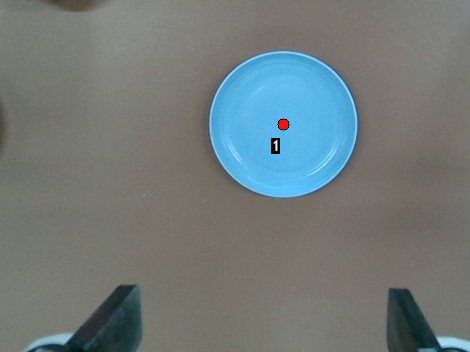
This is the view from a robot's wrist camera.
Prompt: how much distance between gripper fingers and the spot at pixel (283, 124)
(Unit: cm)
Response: The spot at pixel (283, 124) lies roughly 43.0 cm from the fingertips.

